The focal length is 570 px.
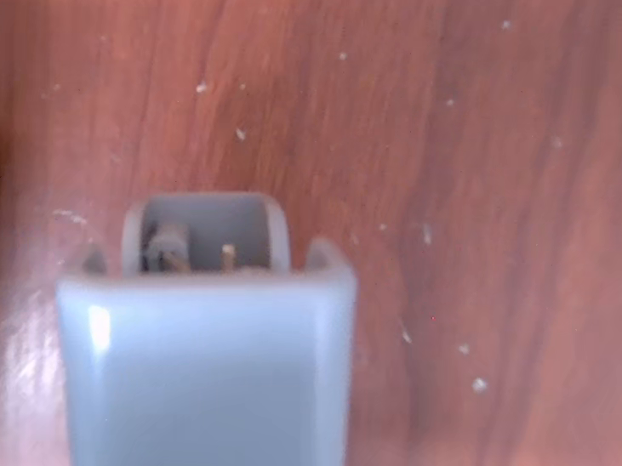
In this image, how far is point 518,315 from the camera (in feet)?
0.394

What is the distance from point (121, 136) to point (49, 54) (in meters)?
0.017

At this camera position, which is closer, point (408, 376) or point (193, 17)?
point (193, 17)

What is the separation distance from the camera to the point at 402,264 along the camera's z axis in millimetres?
113

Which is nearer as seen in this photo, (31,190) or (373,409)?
(31,190)

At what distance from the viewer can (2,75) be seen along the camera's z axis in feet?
0.297

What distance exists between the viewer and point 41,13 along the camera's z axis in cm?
9.0

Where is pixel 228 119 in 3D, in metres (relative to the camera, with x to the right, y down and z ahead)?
(-0.015, -0.019, 0.100)

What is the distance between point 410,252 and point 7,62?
79mm

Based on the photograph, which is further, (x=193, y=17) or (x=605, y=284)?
(x=605, y=284)

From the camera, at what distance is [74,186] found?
0.318ft

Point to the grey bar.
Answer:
(206, 423)

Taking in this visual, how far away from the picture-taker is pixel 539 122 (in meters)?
0.111

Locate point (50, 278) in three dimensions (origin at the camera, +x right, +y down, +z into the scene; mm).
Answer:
(-48, 8, 99)

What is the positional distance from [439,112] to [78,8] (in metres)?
0.065

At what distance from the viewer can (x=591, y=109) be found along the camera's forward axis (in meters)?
0.113

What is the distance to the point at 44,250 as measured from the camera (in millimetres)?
98
